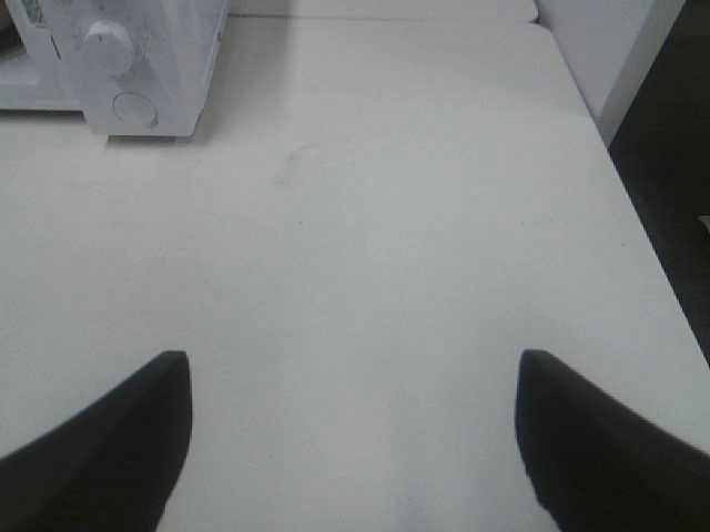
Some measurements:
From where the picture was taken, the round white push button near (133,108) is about 48.6 centimetres away.
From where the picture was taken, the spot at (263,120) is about 56.0 centimetres away.
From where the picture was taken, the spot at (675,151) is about 162.2 centimetres away.
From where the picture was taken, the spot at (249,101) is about 57.8 centimetres away.
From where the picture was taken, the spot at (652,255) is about 46.9 centimetres away.
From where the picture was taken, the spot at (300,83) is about 60.1 centimetres away.
